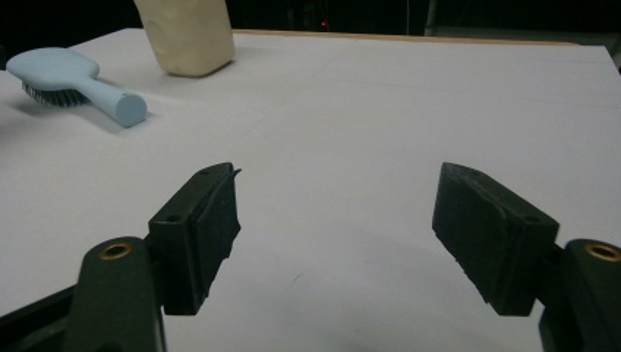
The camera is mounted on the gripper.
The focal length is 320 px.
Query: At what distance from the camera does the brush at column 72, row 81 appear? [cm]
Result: I'd estimate 32.6 cm.
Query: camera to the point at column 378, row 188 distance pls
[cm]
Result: Around 20.1 cm.
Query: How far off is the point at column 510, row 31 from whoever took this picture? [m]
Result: 1.367 m, roughly.
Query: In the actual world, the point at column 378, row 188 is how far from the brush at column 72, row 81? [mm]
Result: Approximately 332 mm.
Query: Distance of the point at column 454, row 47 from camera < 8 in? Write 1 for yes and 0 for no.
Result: 0
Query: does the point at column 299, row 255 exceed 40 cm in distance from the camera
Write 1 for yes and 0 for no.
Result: 0
